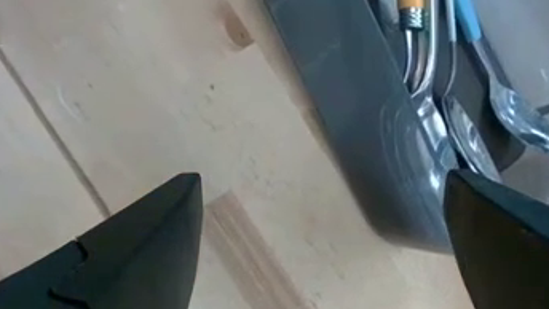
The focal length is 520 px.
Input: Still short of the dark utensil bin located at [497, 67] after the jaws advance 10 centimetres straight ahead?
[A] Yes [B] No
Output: A
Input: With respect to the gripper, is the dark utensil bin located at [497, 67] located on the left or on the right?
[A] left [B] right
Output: B
